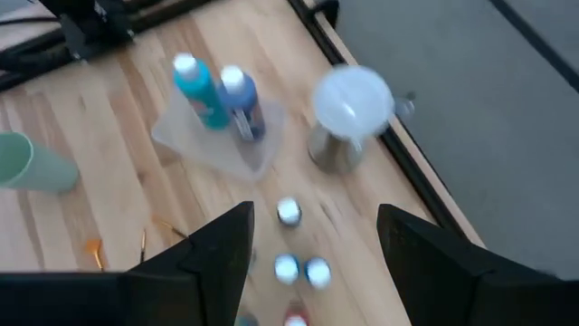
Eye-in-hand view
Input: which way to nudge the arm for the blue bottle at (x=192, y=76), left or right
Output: left
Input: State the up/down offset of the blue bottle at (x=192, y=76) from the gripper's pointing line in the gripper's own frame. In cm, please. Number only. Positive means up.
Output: 2.9
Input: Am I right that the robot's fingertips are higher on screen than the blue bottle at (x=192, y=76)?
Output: no
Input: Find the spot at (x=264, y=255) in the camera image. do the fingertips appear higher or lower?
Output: higher
